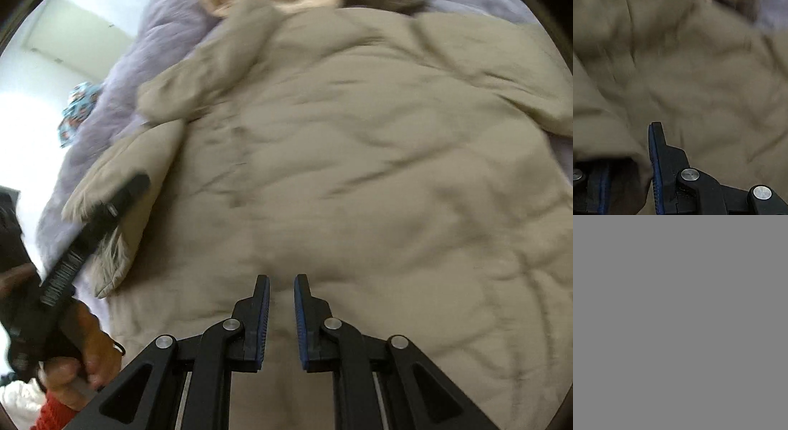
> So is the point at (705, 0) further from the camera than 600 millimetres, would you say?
No
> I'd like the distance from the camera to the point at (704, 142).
Roughly 195 millimetres
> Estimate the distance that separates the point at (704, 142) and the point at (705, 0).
Roughly 179 millimetres
